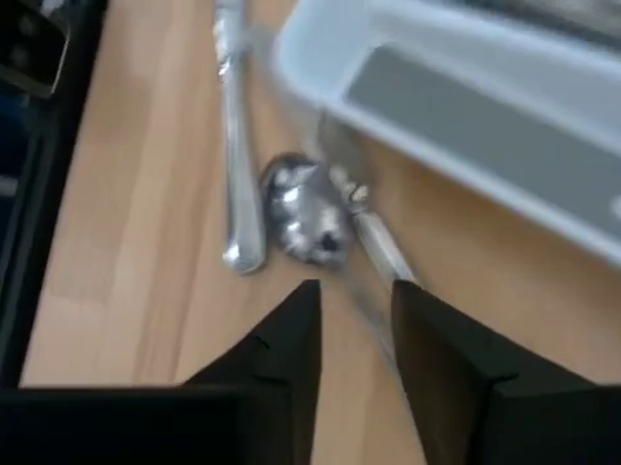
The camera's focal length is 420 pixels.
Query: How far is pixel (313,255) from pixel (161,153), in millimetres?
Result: 104 millimetres
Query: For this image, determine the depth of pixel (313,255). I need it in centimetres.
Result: 19.7 centimetres
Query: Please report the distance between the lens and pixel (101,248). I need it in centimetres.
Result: 23.1 centimetres
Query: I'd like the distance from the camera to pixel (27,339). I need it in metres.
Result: 0.239 metres
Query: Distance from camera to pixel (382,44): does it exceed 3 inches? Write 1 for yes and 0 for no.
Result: 1
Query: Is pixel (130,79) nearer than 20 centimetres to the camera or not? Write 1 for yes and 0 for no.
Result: 0
